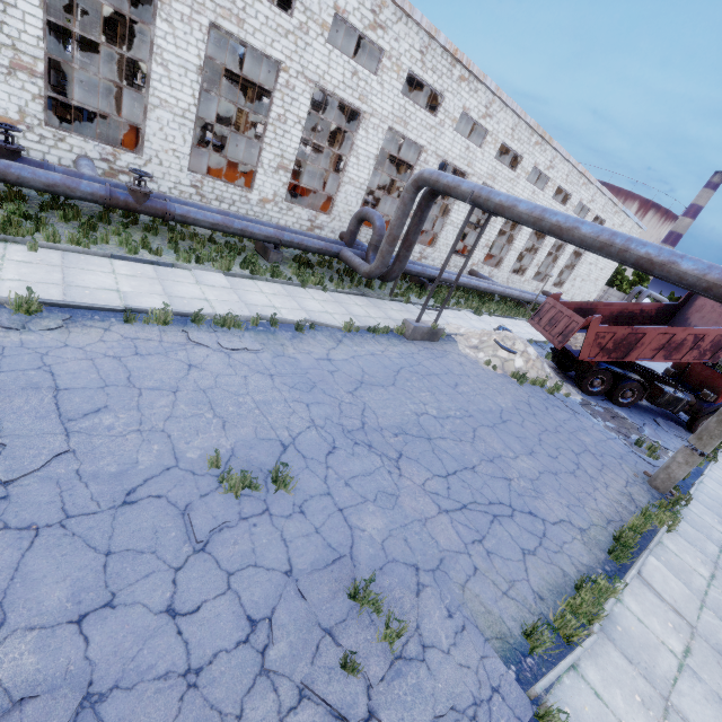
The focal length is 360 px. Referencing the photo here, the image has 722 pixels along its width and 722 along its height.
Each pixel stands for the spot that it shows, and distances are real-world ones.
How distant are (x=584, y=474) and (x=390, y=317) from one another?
27.3ft

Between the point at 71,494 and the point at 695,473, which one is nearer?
the point at 71,494

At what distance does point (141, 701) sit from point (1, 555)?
1.96m

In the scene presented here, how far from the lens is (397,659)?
4004 millimetres

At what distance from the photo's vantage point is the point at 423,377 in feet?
35.1

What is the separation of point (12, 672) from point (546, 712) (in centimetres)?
508

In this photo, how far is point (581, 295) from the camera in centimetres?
4409

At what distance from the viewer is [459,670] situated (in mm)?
4145

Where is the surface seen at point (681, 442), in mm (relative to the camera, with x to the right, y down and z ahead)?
(13037, 3322, 14664)

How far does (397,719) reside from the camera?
3514 mm

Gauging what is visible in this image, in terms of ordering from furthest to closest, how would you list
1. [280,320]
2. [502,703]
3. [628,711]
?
[280,320]
[628,711]
[502,703]

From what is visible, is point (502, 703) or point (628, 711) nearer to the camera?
point (502, 703)

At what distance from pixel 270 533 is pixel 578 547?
18.9 ft

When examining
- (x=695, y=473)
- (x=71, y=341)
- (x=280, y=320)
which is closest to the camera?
(x=71, y=341)

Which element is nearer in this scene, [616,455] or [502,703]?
[502,703]

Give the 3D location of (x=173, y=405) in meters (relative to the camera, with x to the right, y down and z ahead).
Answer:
(-3.12, 0.74, 6.00)

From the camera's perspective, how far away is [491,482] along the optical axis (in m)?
7.49

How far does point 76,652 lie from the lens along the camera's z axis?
3117 mm

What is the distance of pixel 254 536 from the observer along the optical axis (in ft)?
15.1

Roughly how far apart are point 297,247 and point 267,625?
13.5 m

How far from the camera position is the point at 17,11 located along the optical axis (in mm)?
10648

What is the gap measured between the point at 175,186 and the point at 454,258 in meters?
19.3

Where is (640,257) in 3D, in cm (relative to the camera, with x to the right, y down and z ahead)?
(612, -226, 791)
